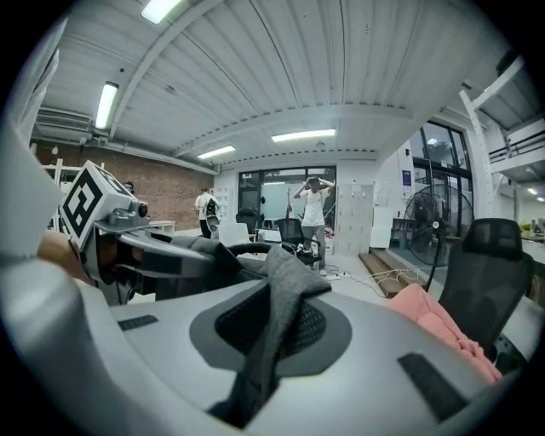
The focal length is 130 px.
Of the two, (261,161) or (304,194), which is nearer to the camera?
(304,194)

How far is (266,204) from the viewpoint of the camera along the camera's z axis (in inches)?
183.11

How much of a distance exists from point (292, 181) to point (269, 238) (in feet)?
7.03

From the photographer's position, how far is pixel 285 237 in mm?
2033

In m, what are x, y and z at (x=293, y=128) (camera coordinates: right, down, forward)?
(0.398, -1.992, 2.528)

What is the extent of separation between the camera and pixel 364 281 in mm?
1812

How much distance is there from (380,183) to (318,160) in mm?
1968

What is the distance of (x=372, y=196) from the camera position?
2.83 m

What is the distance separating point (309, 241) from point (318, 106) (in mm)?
2376

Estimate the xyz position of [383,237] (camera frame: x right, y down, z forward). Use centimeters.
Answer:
(276.5, 51.0, 270.8)

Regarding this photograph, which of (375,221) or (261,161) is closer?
(375,221)

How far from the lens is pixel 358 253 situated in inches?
119.14

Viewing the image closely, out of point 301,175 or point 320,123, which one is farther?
point 301,175

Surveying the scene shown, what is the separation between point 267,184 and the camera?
15.037 feet

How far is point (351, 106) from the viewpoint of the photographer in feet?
5.09

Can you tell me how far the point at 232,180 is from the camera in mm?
4715

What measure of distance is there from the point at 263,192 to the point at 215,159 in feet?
7.21
